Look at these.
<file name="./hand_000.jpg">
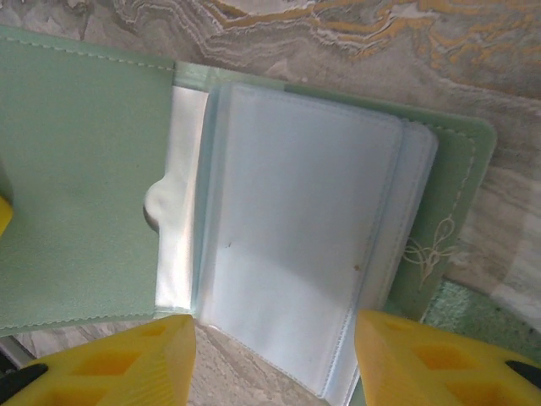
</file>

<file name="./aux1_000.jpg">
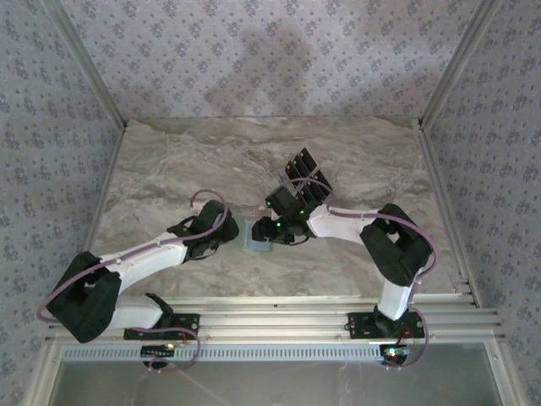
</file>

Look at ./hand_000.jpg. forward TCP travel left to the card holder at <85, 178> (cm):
3.8
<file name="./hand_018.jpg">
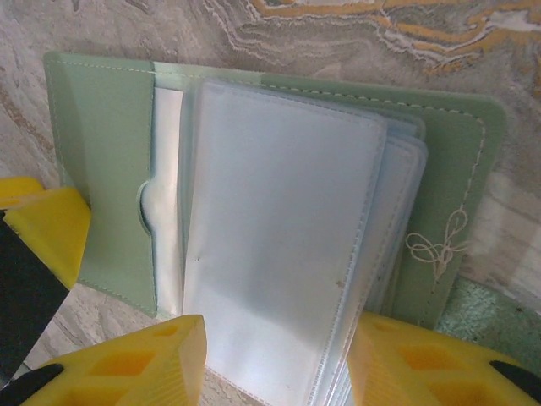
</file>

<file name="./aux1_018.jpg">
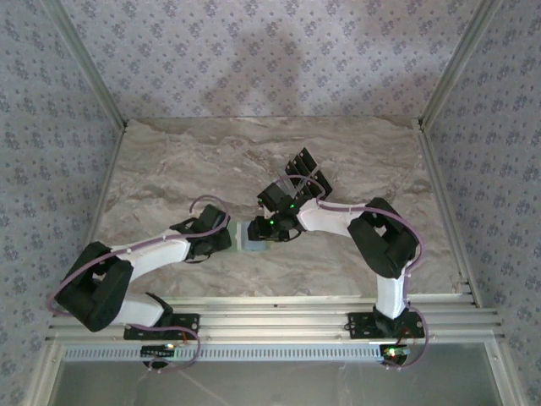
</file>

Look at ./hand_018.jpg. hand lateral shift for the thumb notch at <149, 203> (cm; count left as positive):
4.9
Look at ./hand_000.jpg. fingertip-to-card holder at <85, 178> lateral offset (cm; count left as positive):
6.6
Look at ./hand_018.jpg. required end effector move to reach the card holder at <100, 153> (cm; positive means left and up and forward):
[7.1, 3.3, 6.1]
